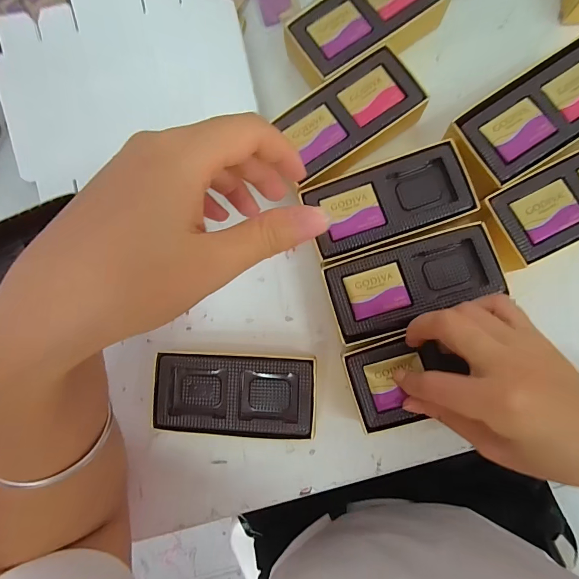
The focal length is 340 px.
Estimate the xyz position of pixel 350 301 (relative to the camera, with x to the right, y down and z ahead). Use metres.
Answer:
(0.042, 0.009, 0.235)

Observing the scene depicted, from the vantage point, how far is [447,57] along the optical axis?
0.277 metres

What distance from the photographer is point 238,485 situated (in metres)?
0.262

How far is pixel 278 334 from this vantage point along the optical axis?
0.269 meters

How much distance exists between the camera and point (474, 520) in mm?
302

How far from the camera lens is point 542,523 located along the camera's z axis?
0.345 metres

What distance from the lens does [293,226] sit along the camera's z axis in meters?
0.136

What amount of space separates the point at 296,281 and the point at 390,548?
21.1 cm

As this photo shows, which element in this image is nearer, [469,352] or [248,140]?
[248,140]

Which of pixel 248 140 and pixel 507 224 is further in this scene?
pixel 507 224

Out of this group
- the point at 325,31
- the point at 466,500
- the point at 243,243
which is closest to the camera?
the point at 243,243

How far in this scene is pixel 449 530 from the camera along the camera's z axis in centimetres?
28.0

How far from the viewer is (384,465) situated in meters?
0.253

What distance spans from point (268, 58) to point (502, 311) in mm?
269

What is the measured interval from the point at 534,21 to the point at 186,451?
0.439 metres

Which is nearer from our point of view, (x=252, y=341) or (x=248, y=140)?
(x=248, y=140)

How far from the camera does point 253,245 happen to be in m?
0.133

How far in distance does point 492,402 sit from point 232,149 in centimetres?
17.1

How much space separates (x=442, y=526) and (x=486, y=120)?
0.322 metres

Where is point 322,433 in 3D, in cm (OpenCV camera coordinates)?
(2.5, 11.0, 25.8)

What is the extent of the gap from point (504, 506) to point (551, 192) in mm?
308

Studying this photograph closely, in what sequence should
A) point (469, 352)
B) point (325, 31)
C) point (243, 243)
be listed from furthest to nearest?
point (325, 31) → point (469, 352) → point (243, 243)

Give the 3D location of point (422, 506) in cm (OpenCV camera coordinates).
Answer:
(13.3, 21.8, 34.2)
